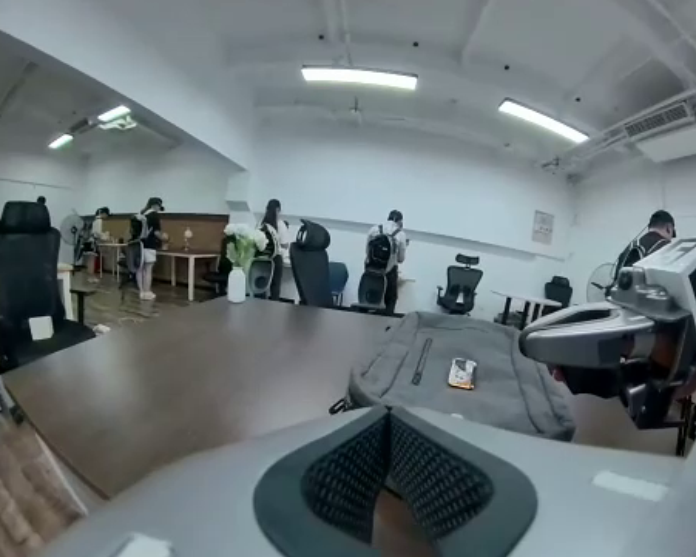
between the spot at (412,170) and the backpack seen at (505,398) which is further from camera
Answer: The spot at (412,170).
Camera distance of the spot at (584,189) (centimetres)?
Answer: Around 269.6 cm.
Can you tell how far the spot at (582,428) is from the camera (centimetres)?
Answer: Around 20.8 cm.
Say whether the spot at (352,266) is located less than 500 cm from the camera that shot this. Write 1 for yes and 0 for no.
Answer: 1
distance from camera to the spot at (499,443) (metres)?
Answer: Around 0.053 m.
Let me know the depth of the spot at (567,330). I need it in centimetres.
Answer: Around 12.1 cm.
